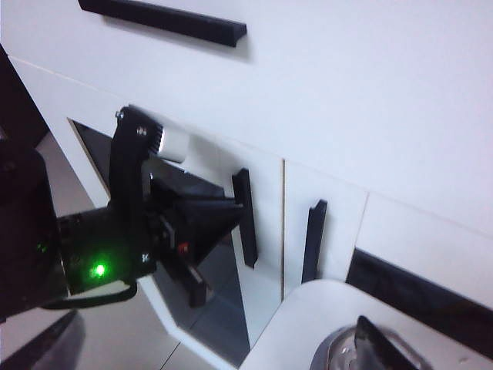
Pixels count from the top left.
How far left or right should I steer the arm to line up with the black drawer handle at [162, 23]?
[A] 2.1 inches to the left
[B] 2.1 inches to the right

[A] 2.1 inches to the left

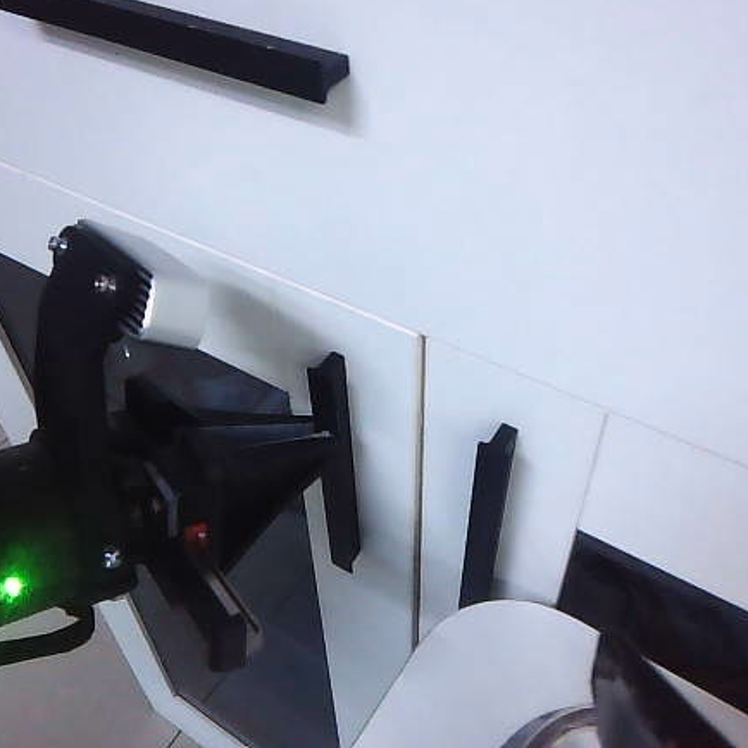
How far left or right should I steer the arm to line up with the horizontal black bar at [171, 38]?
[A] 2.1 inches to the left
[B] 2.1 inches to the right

[A] 2.1 inches to the left

